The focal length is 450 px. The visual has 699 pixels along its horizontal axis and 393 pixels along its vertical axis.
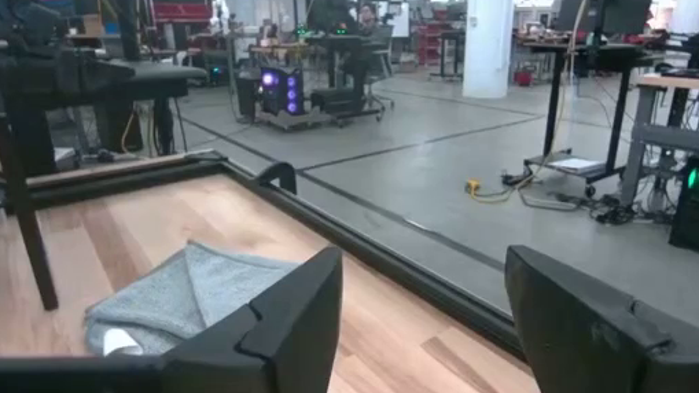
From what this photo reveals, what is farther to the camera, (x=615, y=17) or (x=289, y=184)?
(x=615, y=17)

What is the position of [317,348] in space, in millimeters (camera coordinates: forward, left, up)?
(84, 6, -28)

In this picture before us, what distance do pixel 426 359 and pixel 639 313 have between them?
304 millimetres

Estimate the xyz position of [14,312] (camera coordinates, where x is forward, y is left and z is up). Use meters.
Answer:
(0.430, 0.304, -0.105)

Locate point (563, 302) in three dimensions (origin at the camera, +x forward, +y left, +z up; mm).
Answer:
(77, -38, -19)

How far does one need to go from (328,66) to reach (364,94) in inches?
18.84

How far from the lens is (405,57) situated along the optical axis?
5.405 m

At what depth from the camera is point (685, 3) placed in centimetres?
297.2

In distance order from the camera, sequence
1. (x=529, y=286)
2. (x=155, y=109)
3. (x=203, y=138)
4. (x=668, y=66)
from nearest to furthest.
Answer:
1. (x=529, y=286)
2. (x=155, y=109)
3. (x=668, y=66)
4. (x=203, y=138)

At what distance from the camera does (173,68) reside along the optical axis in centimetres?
116.9

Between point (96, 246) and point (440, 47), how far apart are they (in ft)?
17.877

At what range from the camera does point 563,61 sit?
2970 mm

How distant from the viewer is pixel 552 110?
3.256m

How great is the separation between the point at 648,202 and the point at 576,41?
3.597 ft

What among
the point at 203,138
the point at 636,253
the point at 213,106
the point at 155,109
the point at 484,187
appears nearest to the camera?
the point at 155,109

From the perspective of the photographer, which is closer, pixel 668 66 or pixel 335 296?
pixel 335 296

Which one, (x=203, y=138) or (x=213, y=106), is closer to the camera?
(x=203, y=138)

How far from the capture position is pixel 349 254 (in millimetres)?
513

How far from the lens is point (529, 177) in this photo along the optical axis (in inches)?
124.82

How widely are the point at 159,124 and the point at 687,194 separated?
2.460 metres

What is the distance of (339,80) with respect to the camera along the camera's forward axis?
4.868 meters

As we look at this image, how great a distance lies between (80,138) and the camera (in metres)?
3.520

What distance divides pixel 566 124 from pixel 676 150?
1873 millimetres
